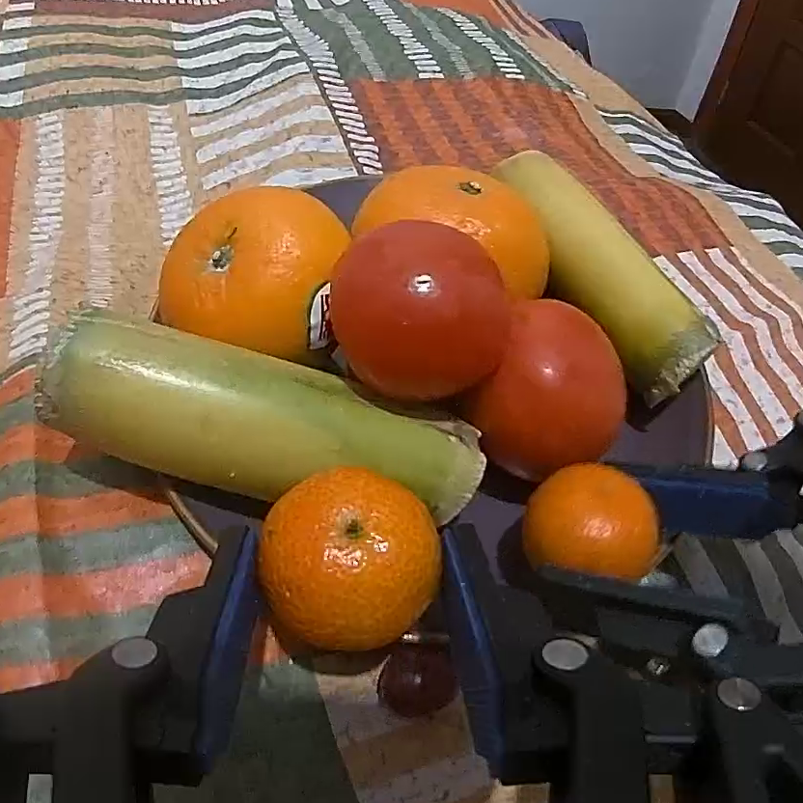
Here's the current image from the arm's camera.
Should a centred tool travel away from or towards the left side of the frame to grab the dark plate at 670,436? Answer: away from
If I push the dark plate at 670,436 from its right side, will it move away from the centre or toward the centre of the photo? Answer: toward the centre
